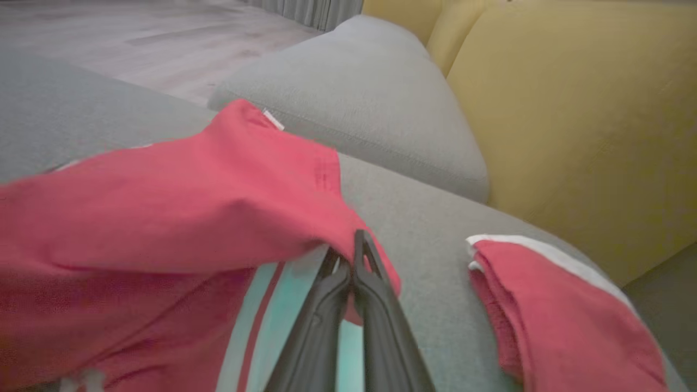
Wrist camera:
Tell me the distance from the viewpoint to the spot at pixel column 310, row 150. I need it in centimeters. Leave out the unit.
23.3
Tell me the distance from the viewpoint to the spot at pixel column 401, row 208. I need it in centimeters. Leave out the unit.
26.0
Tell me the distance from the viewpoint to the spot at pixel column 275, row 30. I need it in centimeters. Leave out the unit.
237.1
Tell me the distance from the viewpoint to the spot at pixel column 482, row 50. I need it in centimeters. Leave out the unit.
92.7
